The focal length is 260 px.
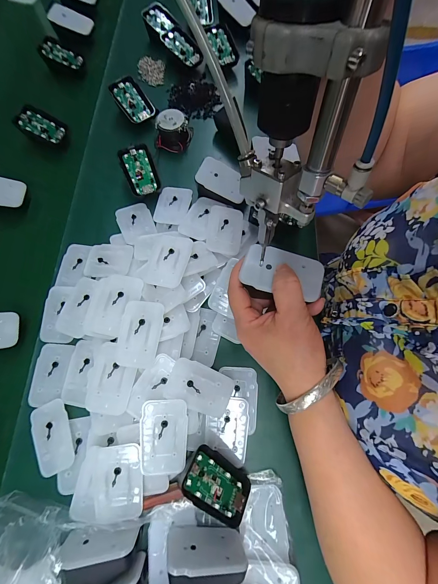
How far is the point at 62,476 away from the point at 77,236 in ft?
0.942

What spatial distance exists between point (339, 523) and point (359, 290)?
6.92 inches

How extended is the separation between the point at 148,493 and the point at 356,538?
0.615ft

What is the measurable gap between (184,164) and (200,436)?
1.234 feet

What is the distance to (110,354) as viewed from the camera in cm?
28.6

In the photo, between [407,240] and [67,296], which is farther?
[67,296]

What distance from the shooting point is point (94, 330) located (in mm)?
293

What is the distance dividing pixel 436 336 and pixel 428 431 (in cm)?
6.1

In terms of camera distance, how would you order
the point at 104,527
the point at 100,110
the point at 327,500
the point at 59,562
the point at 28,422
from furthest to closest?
the point at 100,110 > the point at 28,422 > the point at 104,527 > the point at 59,562 > the point at 327,500

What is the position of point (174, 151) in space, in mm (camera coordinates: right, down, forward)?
(-71, -222, 418)

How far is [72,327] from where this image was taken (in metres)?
0.306

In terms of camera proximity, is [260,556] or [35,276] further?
[35,276]

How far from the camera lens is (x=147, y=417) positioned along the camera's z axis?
0.264 m

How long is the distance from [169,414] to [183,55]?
0.567 m

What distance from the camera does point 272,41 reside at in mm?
101

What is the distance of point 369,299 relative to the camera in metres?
0.222

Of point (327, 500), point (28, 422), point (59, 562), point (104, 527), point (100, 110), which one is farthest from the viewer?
point (100, 110)

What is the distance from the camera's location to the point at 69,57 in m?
0.469

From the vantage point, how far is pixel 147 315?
0.952ft

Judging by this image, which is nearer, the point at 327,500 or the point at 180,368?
the point at 327,500

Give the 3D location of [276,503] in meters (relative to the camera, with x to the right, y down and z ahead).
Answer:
(0.058, 0.212, 0.265)

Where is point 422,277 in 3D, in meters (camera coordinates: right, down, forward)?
(0.152, -0.011, 0.197)

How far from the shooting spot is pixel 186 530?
9.87 inches
